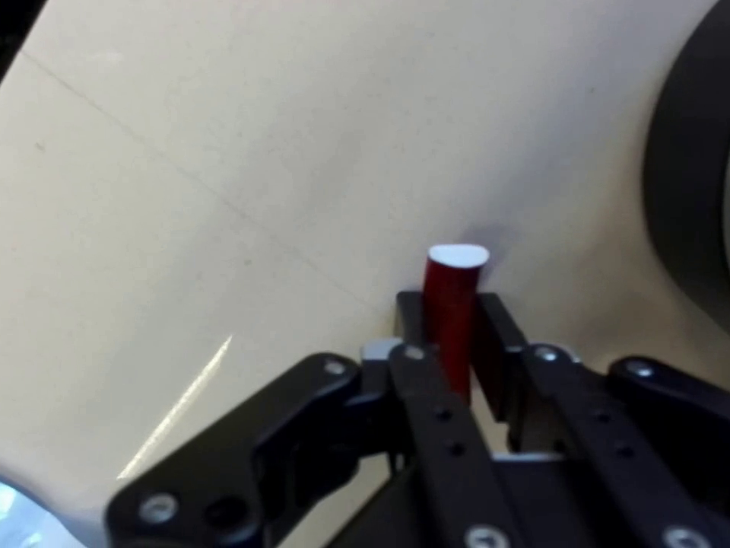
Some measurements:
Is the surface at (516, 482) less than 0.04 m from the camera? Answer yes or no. no
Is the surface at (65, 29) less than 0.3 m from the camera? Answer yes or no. yes
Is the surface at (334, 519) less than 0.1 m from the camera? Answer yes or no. no
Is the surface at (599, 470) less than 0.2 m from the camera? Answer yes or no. yes
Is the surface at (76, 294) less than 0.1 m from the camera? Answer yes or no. no
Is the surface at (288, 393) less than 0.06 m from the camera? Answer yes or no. no
